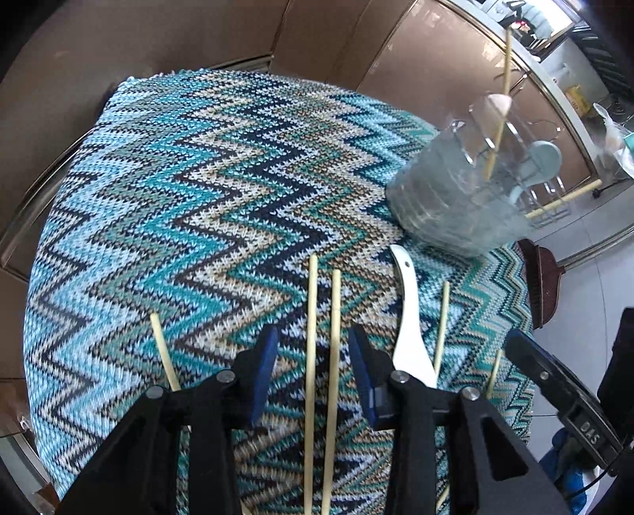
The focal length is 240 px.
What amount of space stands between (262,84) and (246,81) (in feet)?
0.060

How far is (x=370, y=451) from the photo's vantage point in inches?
5.30

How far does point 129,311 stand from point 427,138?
1.235 feet

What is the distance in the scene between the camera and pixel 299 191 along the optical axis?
0.182 m

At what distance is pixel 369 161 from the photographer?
0.221 metres

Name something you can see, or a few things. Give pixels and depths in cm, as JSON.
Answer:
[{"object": "counter", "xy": [178, 178], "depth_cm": 15.3}, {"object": "paired chopsticks", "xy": [334, 357], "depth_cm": 14.8}]

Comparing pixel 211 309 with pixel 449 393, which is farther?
pixel 211 309

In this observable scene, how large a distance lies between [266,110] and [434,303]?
9.39 inches

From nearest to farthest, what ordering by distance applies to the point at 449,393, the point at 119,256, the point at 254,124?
1. the point at 449,393
2. the point at 119,256
3. the point at 254,124

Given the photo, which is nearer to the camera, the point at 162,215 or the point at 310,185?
the point at 162,215

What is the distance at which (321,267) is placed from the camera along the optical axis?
0.552 feet

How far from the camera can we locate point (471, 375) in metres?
0.184

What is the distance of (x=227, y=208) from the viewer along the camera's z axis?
15.9 centimetres

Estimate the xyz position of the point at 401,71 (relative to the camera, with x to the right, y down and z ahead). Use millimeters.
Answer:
(330, -729, 646)

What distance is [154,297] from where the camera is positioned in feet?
0.412

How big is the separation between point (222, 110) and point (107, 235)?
152 mm

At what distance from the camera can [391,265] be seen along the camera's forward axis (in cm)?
18.9

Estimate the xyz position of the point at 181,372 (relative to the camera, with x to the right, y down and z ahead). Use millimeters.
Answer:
(-77, 62, 118)
